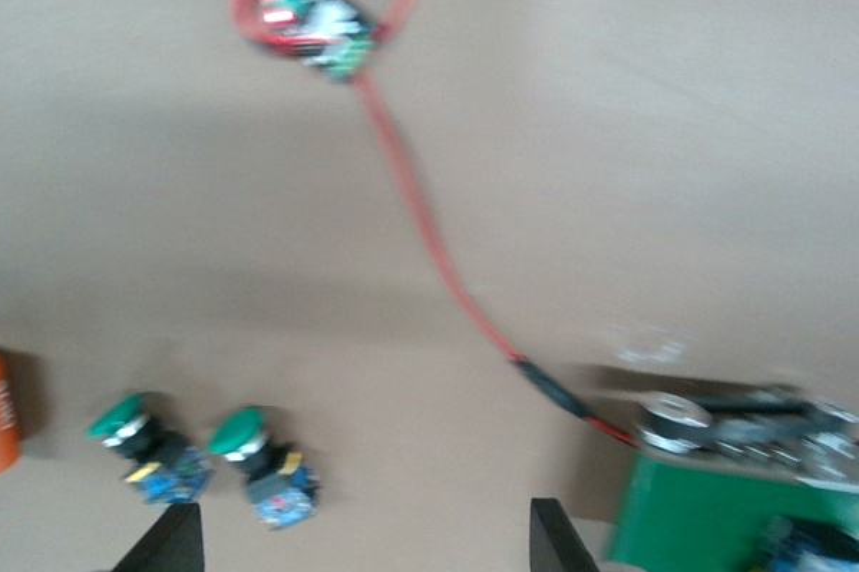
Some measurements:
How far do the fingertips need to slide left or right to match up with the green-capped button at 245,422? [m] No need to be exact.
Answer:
0.09 m to the left
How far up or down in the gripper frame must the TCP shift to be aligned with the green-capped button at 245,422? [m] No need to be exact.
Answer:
0.03 m down
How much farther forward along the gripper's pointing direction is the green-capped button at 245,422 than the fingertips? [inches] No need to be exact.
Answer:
8 in
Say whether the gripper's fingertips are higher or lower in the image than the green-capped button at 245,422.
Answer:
lower
